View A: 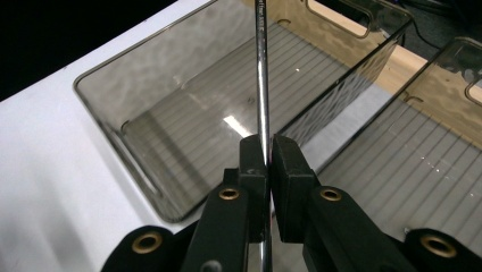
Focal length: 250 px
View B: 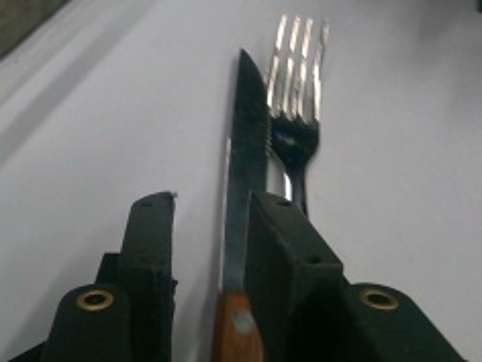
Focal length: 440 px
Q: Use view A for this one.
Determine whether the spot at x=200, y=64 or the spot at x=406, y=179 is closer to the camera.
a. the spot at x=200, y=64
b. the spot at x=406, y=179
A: b. the spot at x=406, y=179
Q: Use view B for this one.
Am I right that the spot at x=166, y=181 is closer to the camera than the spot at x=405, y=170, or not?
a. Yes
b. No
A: a. Yes
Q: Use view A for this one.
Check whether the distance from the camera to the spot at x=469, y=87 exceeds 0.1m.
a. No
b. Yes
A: b. Yes
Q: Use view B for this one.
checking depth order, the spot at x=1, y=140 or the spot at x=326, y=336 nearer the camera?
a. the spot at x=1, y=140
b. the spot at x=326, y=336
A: b. the spot at x=326, y=336
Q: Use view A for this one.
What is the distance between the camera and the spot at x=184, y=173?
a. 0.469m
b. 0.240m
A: b. 0.240m
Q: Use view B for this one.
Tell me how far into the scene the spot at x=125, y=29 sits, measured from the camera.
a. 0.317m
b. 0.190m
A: b. 0.190m
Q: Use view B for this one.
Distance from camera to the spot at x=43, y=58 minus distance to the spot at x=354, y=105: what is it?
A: -0.025m.
